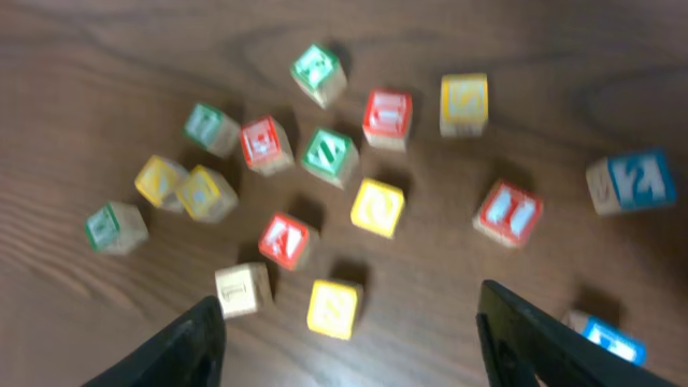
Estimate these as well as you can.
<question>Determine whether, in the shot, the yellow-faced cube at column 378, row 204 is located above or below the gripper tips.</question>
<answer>The yellow-faced cube at column 378, row 204 appears above the gripper tips in the shot.</answer>
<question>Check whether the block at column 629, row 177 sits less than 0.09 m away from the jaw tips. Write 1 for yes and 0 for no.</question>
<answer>0</answer>
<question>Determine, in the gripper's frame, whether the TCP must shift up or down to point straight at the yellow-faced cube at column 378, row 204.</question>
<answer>It's down in the gripper's frame.</answer>
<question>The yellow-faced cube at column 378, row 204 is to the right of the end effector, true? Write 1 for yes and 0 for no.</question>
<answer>1</answer>
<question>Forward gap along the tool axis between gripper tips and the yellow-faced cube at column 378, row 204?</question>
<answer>13.9 cm ahead.</answer>
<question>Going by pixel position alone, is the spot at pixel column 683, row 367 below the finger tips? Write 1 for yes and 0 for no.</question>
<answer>1.</answer>
